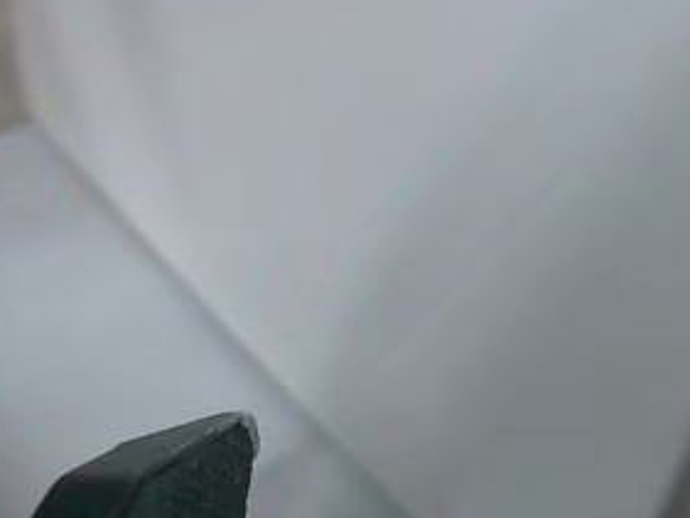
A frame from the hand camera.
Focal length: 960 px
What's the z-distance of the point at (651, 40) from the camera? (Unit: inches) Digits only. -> 2.8
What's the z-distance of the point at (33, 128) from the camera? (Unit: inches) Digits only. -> 7.9
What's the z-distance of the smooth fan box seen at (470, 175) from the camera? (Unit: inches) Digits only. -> 3.6
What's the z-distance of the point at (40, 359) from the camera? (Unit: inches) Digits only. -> 6.4
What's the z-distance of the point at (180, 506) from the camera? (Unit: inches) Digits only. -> 3.2
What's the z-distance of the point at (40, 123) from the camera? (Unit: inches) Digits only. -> 7.8
